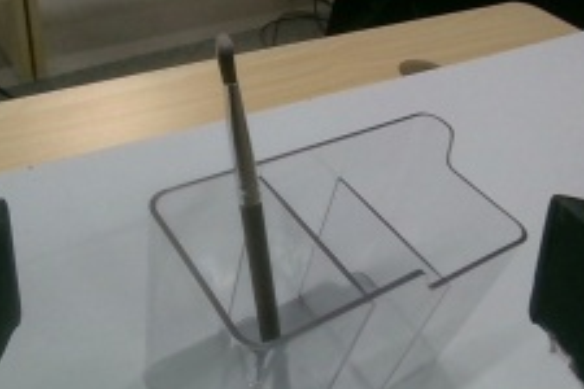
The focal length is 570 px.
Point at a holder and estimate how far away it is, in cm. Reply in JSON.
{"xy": [390, 239], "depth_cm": 20.5}
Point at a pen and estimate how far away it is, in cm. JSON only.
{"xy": [258, 255], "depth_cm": 18.9}
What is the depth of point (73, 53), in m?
1.63
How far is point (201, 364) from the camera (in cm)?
16.8
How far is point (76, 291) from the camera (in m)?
0.26
